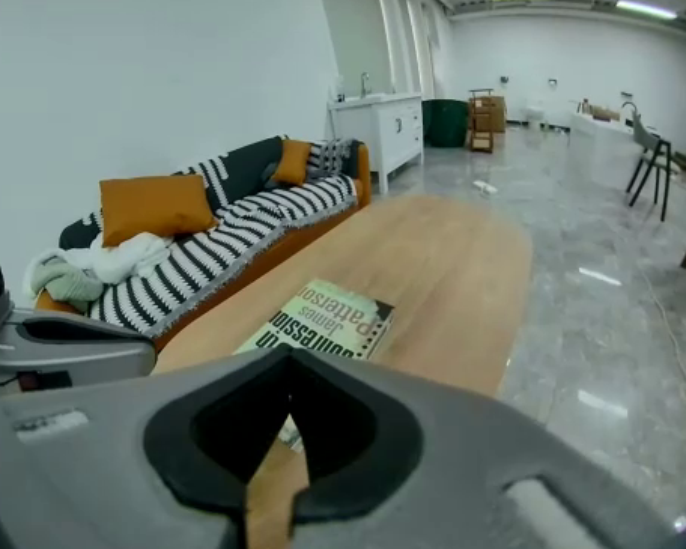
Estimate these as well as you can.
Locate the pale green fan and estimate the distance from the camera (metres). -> Not in this picture.
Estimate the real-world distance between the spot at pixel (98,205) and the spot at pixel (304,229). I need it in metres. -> 1.084 m.
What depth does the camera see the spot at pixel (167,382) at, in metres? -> 0.058 m.
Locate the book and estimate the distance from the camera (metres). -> (324,321), 0.372 m
